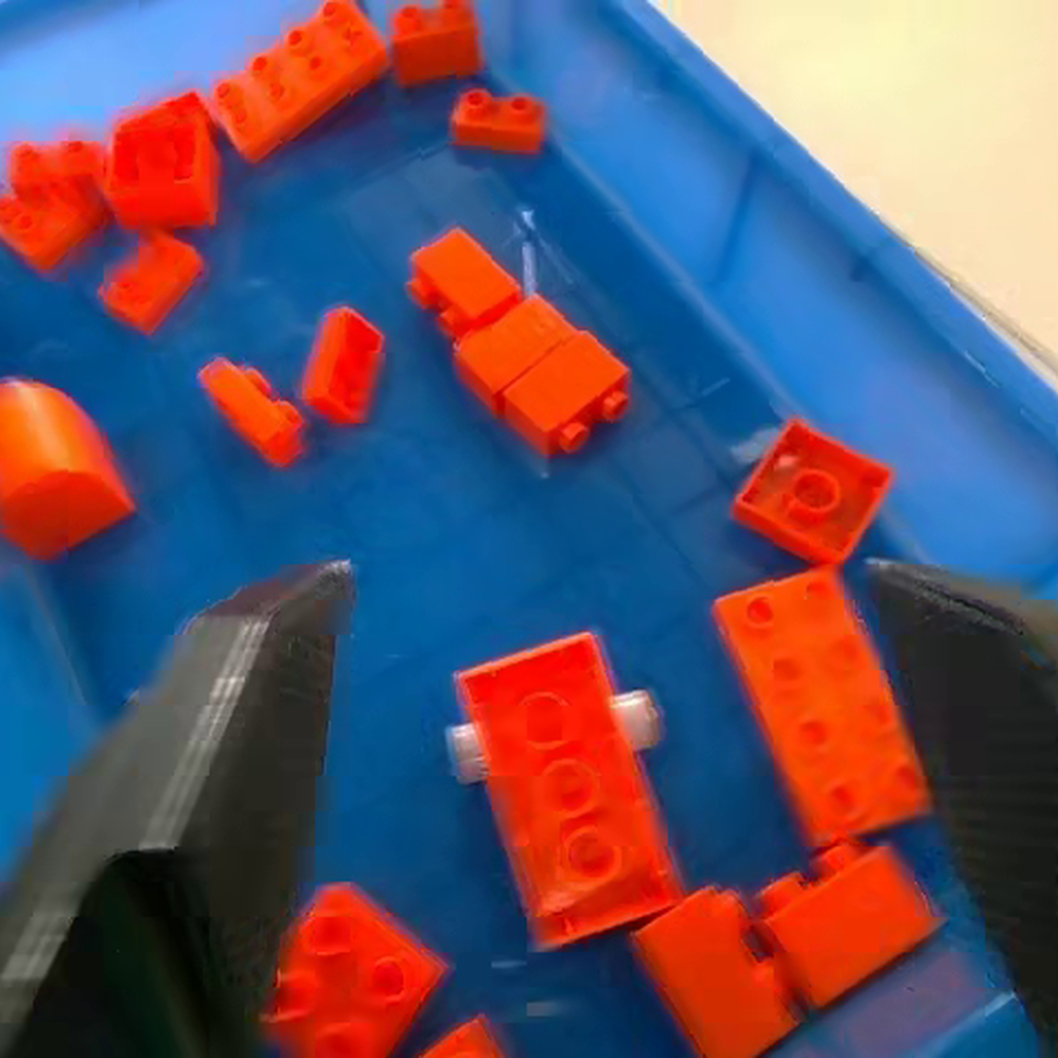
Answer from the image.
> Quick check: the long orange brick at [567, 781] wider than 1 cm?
yes
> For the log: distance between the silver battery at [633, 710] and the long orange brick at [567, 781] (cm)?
roughly 2.1 cm
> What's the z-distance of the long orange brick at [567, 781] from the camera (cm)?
roughly 17.1 cm
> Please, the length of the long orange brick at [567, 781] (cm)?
roughly 5.5 cm
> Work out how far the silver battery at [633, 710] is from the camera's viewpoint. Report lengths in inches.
roughly 7.1 in
